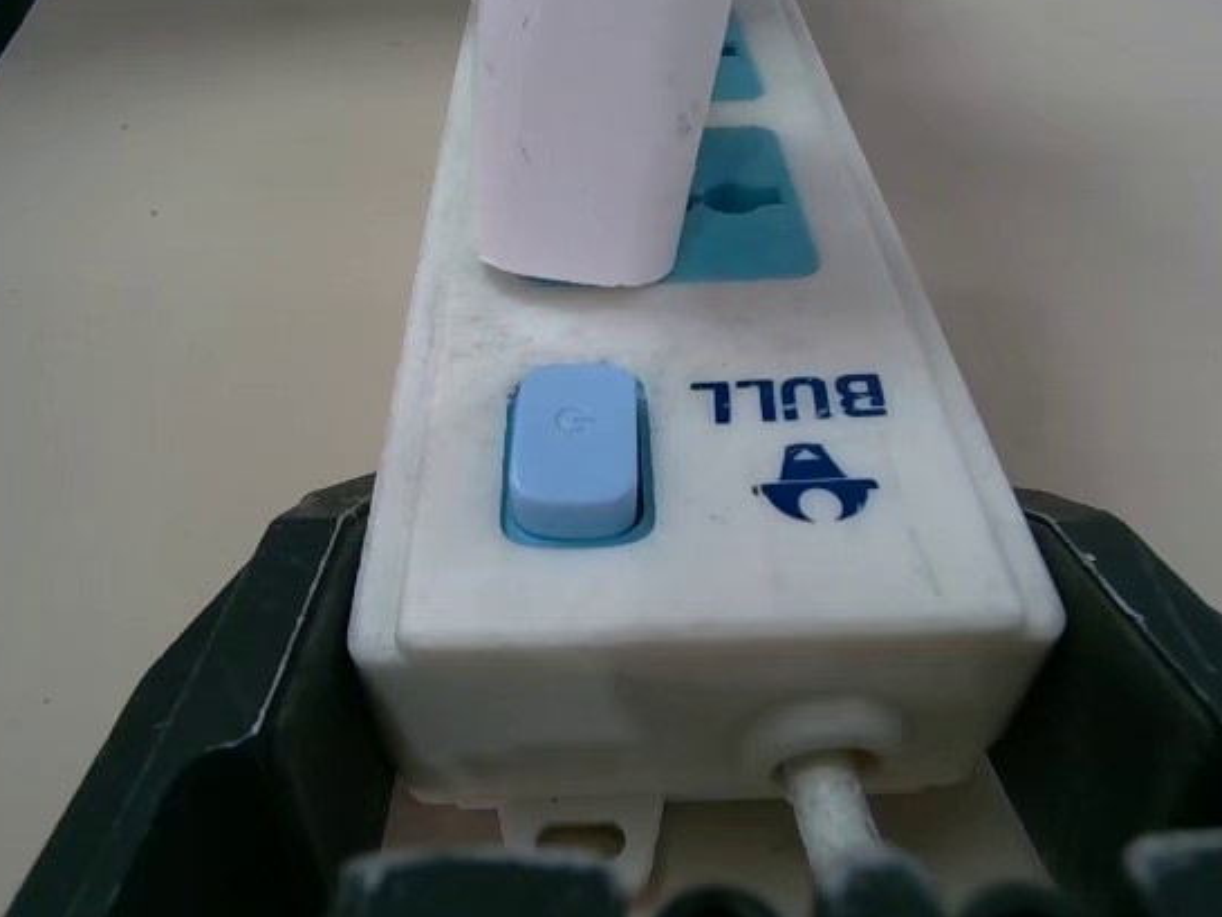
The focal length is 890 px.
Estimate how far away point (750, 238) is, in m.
0.10
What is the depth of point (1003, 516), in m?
0.07
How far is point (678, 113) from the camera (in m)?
0.08
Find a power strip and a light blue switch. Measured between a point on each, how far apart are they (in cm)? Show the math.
Power strip: at (821, 584), depth: about 6.8 cm
Light blue switch: at (577, 411), depth: about 7.6 cm
Offset across the image: about 2.3 cm
Depth offset = 7.6 - 6.8 = 0.8 cm
Straight-line distance = sqrt(offset across the image^2 + depth offset^2) = sqrt(2.3^2 + 0.8^2) = 2.4 cm
